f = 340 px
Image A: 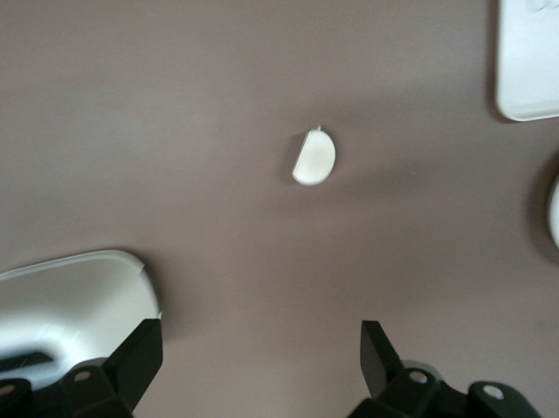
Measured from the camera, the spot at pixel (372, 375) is 13.2 cm away.
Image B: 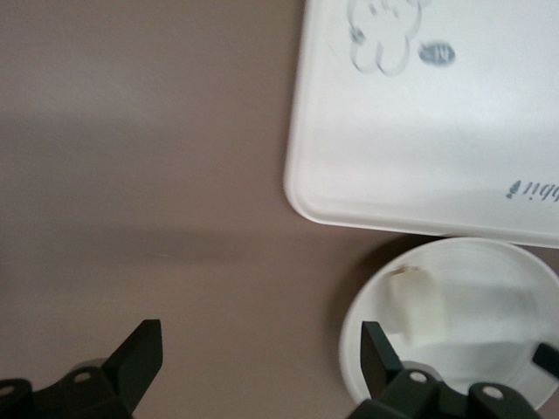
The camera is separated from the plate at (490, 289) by 30.2 cm.
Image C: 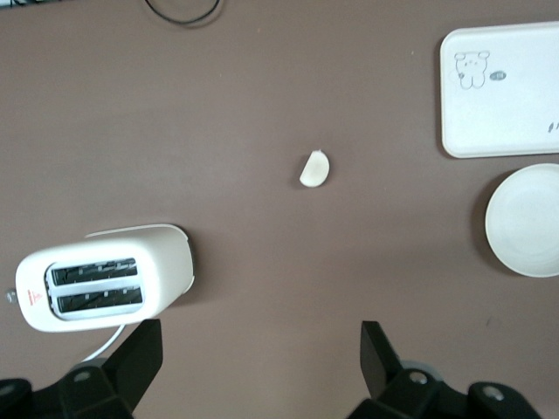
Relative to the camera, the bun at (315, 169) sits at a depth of 58.7 cm.
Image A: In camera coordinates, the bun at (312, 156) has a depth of 38.5 cm.
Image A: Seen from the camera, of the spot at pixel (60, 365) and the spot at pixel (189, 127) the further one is the spot at pixel (189, 127).
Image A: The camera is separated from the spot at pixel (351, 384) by 51.4 cm.
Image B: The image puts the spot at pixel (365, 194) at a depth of 27.6 cm.
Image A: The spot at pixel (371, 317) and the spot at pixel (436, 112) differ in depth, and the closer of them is the spot at pixel (436, 112).
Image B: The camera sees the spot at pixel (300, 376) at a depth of 32.9 cm.
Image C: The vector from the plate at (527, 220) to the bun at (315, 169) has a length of 39.4 cm.
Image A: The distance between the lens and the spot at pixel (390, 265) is 46.1 cm.
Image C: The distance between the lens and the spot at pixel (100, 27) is 61.8 cm.
